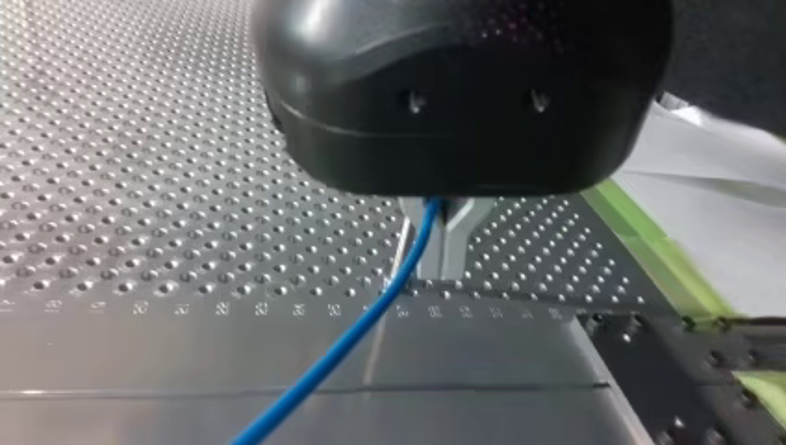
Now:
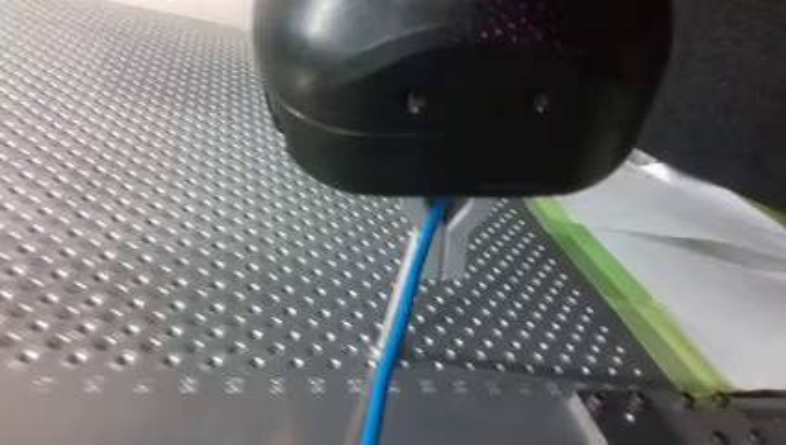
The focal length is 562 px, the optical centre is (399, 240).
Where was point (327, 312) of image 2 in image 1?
[345, 249]
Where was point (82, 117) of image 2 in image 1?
[125, 85]
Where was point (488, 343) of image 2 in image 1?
[495, 275]
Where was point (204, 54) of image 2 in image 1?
[236, 21]
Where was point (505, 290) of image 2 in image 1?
[516, 229]
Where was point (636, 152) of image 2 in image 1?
[668, 98]
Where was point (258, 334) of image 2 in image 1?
[282, 268]
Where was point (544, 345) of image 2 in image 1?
[549, 277]
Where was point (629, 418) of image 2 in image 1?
[625, 338]
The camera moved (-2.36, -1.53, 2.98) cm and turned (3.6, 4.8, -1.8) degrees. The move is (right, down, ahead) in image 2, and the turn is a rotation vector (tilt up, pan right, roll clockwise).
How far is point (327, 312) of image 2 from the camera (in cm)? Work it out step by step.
In image 1: (345, 249)
Lens distortion: small
With the camera's turn undone = (345, 249) rotated by (-3.6, -4.8, 1.8) degrees = (296, 282)
Parallax in x = 296 − 327 = -31 px
Pixels from centre = 296 − 399 = -103 px
Depth = (focal length × move right − pixels from centre × move ahead) / parallax = (562 × (-2.36) − (-103) × 2.98) / (-31) = (-1326.32 − (-306.94)) / (-31) = -1019.38 / (-31) = 32.9 cm
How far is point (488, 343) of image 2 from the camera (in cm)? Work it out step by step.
In image 1: (495, 275)
Lens distortion: small
With the camera's turn undone = (495, 275) rotated by (-3.6, -4.8, 1.8) degrees = (446, 312)
Parallax in x = 446 − 488 = -42 px
Pixels from centre = 446 − 399 = 47 px
Depth = (focal length × move right − pixels from centre × move ahead) / parallax = (562 × (-2.36) − 47 × 2.98) / (-42) = (-1326.32 − 140.06) / (-42) = -1466.38 / (-42) = 34.9 cm
